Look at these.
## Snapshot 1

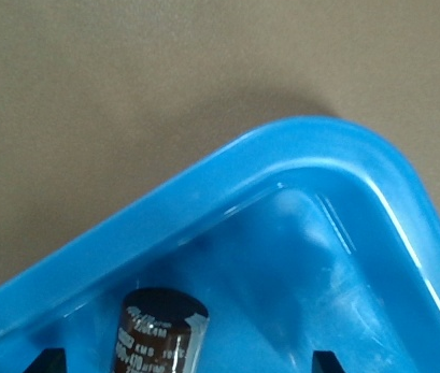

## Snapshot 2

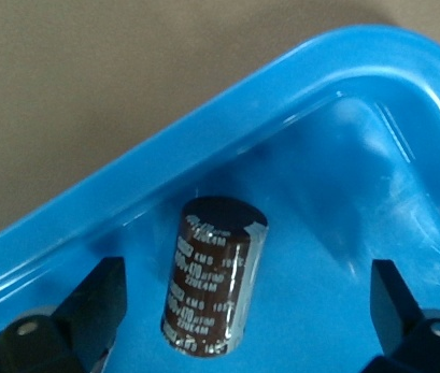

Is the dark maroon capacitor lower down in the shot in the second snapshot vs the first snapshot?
no

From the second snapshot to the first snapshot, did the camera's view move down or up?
up

